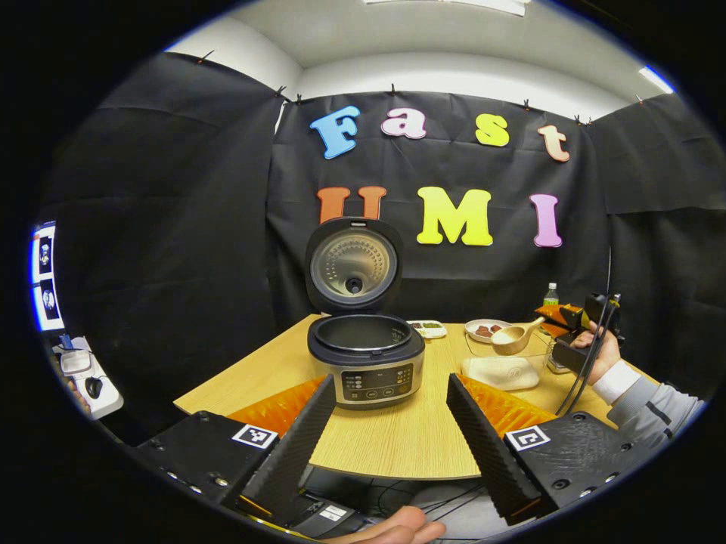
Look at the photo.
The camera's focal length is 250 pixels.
Of the wooden table at <388, 446> and the spot at pixel <580, 301>, the more remote from the camera is the spot at pixel <580, 301>.
The spot at pixel <520, 123> has a depth from the camera of 0.857 m.
The camera sees the spot at pixel <457, 196> at a depth of 0.996 m.
